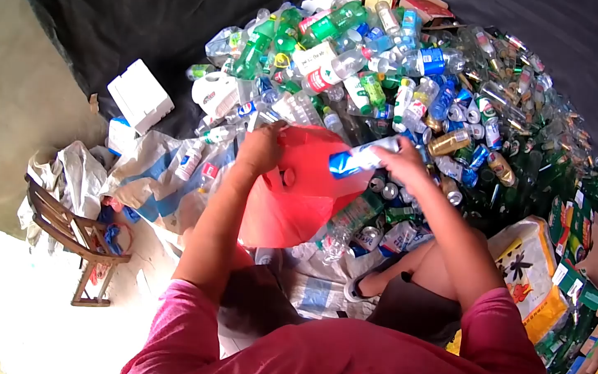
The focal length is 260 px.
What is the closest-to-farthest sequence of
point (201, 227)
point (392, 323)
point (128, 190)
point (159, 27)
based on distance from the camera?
point (201, 227) → point (392, 323) → point (128, 190) → point (159, 27)

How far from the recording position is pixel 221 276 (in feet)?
1.304

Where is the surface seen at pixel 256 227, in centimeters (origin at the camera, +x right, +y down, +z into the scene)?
(-14.3, 13.4, 83.4)

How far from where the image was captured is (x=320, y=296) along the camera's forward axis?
34.32 inches

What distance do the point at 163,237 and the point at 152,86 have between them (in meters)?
0.694

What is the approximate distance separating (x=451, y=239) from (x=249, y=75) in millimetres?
1017

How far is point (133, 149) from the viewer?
106.4cm

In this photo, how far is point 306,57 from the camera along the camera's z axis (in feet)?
2.902

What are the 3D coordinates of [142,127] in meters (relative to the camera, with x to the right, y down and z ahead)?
(-0.749, -0.264, 1.022)

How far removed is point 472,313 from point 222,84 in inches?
45.63

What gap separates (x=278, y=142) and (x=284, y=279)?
22.37 inches

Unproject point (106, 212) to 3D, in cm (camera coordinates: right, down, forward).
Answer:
(-99.3, 15.0, 103.0)

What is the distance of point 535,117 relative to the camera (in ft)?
2.399

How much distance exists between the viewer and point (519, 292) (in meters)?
0.644

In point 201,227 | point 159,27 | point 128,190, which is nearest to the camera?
point 201,227

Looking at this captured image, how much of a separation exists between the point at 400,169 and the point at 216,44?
127.8cm

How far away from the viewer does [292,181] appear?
90.2cm

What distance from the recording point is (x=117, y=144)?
1.069 metres

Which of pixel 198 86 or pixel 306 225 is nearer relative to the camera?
pixel 306 225

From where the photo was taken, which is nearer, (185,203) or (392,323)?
(392,323)

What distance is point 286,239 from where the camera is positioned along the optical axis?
0.711 m

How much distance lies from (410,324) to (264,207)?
515mm

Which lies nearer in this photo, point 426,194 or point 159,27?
point 426,194
